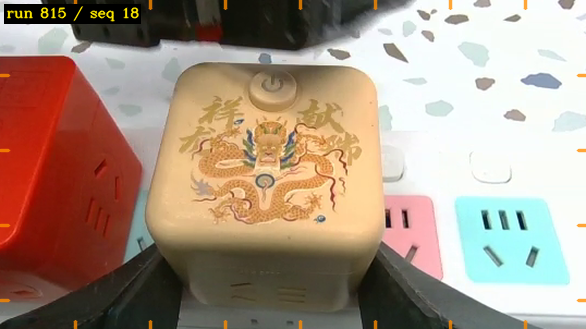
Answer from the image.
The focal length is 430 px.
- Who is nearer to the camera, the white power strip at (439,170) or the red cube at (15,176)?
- the red cube
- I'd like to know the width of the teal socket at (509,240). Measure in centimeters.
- 4.0 centimetres
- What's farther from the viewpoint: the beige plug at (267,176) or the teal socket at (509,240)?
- the teal socket
